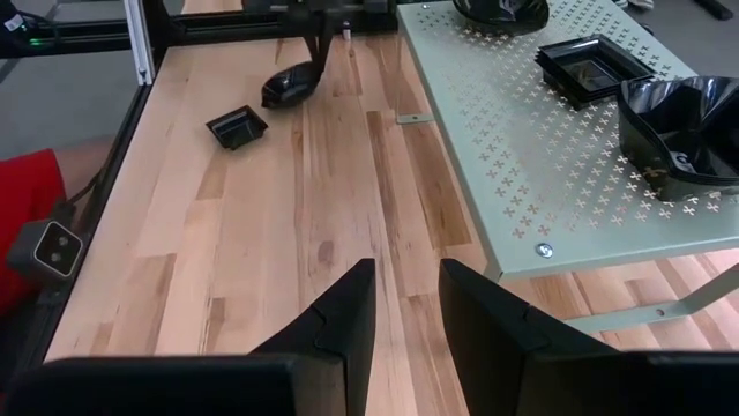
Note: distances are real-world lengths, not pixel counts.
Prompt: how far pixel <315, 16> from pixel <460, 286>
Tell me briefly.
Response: Pixel <315, 16> and pixel <460, 286> are 0.480 m apart.

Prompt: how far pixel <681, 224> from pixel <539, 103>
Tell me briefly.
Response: Pixel <681, 224> and pixel <539, 103> are 0.130 m apart.

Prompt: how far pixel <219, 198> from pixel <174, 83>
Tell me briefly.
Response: Pixel <219, 198> and pixel <174, 83> are 0.262 m apart.

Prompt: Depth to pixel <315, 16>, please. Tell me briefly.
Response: The depth of pixel <315, 16> is 0.475 m.

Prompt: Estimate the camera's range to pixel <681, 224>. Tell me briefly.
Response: The z-distance from the camera to pixel <681, 224> is 0.224 m.

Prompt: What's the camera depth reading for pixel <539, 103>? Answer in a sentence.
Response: Relative to the camera, pixel <539, 103> sits at a depth of 0.295 m.

